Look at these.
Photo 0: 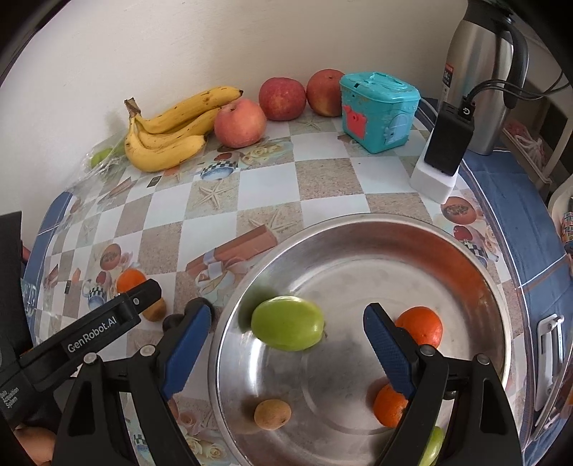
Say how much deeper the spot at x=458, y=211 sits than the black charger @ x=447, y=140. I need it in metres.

around 0.042 m

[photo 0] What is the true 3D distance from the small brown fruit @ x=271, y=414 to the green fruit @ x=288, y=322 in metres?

around 0.068 m

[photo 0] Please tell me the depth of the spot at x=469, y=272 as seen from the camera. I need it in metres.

around 0.131 m

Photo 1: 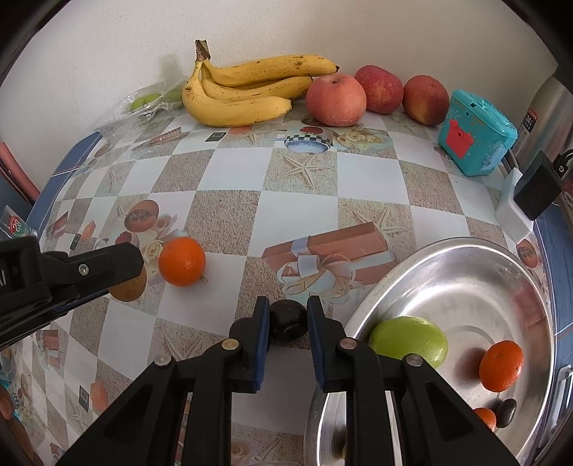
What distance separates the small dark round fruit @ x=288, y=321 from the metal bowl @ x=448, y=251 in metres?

around 0.112 m

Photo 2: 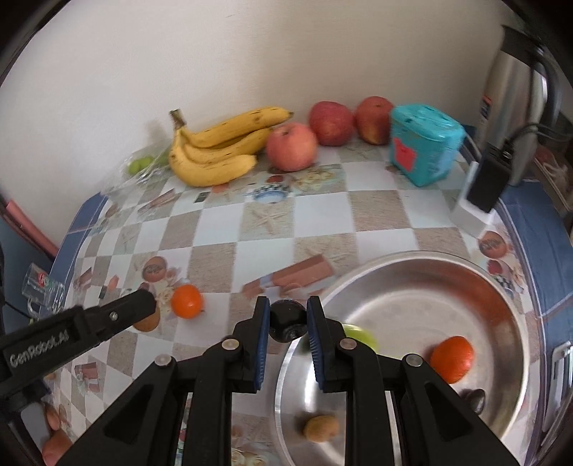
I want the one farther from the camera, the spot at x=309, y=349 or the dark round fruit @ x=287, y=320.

the spot at x=309, y=349

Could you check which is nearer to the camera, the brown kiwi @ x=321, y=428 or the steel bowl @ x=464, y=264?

the brown kiwi

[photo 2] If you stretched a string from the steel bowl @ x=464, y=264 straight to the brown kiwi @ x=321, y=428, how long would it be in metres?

around 0.178 m

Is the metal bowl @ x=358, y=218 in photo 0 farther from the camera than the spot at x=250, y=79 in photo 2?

no

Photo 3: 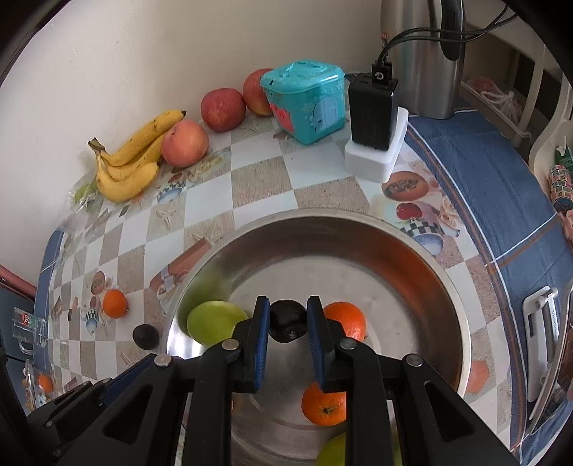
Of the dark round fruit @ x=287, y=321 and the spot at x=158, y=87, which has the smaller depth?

the dark round fruit @ x=287, y=321

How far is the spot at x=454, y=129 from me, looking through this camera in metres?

around 0.205 m

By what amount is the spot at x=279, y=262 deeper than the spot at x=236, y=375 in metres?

around 0.117 m

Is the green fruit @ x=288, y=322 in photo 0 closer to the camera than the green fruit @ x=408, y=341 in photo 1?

no

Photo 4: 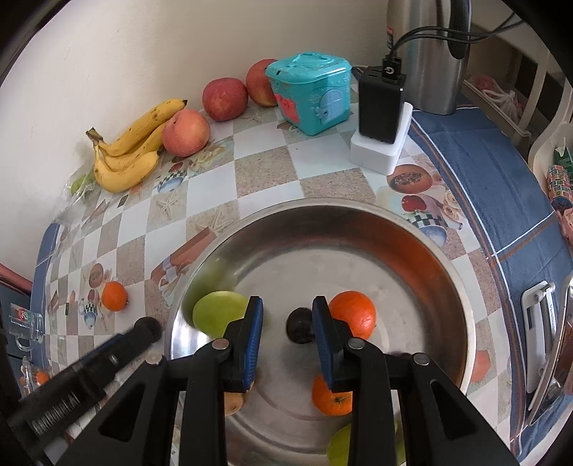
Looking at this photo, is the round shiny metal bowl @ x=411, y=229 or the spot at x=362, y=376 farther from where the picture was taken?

the round shiny metal bowl @ x=411, y=229

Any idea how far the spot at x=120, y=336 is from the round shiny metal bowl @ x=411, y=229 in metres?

around 0.251 m

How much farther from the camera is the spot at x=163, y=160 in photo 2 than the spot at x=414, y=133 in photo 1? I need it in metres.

0.133 m

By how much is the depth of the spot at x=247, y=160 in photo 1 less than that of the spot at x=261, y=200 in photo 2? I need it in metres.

0.070 m

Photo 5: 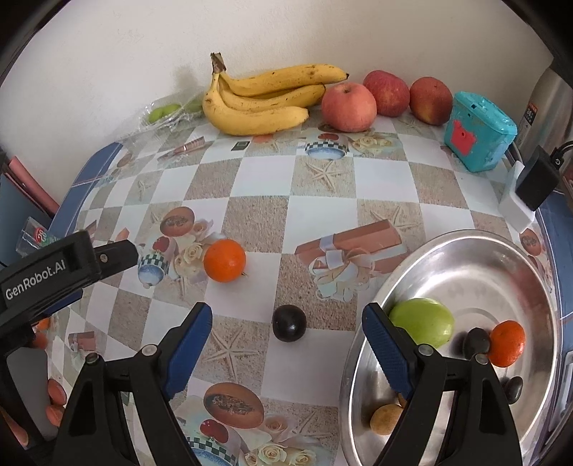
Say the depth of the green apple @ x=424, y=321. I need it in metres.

around 0.114 m

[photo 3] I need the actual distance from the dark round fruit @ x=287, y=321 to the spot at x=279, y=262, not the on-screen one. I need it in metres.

around 0.067 m

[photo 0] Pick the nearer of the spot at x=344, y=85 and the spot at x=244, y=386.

the spot at x=244, y=386

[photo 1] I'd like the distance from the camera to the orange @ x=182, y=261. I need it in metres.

around 0.136 m

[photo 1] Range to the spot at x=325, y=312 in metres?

around 0.139 m

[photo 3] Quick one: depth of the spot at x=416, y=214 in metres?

around 0.175 m

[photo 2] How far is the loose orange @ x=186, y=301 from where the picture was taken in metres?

around 0.198 m

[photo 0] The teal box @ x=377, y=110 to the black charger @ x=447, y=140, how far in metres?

around 0.079 m

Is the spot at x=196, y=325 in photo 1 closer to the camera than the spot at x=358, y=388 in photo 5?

no

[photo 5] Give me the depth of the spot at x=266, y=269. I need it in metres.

around 0.186 m

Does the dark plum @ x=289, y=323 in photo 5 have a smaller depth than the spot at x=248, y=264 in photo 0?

yes

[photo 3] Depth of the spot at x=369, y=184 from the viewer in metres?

around 0.202 m

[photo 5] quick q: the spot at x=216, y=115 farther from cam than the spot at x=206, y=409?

yes

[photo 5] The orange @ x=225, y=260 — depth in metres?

around 0.167 m

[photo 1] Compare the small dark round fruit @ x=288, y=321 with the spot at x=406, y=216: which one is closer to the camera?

the small dark round fruit @ x=288, y=321

